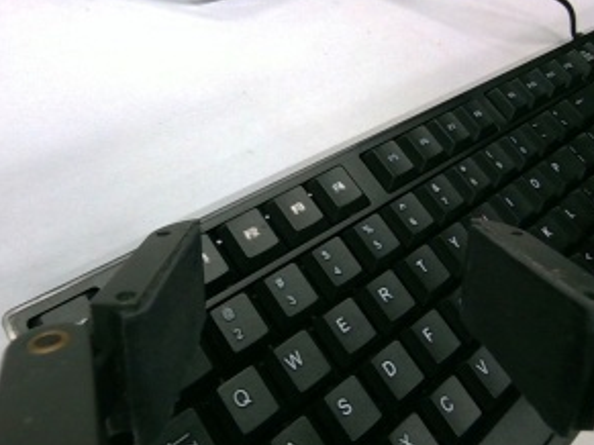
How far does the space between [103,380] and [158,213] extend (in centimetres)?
10.3

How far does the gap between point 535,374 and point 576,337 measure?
0.043ft

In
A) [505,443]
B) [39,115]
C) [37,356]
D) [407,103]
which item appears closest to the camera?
[37,356]

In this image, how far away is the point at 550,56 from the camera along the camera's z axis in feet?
0.804

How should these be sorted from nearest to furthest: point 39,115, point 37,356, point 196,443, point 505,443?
point 37,356, point 196,443, point 505,443, point 39,115

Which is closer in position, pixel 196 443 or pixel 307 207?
pixel 196 443

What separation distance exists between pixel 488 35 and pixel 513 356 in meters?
0.250

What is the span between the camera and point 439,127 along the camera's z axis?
189 millimetres

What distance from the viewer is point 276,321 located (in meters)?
0.134

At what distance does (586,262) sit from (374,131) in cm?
10.5

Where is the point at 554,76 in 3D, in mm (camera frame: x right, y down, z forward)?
(135, -77, 231)

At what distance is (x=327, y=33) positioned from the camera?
0.771 ft

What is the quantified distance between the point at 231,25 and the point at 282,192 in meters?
0.113

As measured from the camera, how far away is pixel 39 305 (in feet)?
0.385

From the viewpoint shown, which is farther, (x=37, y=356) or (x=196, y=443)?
(x=196, y=443)

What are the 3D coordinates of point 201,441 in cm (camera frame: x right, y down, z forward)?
(-2.5, 5.6, 11.3)

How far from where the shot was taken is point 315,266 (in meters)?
0.144

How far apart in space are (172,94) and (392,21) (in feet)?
0.467

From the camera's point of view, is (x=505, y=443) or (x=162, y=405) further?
(x=505, y=443)

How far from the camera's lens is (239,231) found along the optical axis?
0.464 feet

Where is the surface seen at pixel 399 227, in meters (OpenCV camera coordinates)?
(0.037, 0.002, 0.161)

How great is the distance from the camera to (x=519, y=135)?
0.201 metres

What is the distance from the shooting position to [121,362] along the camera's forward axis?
0.221 feet
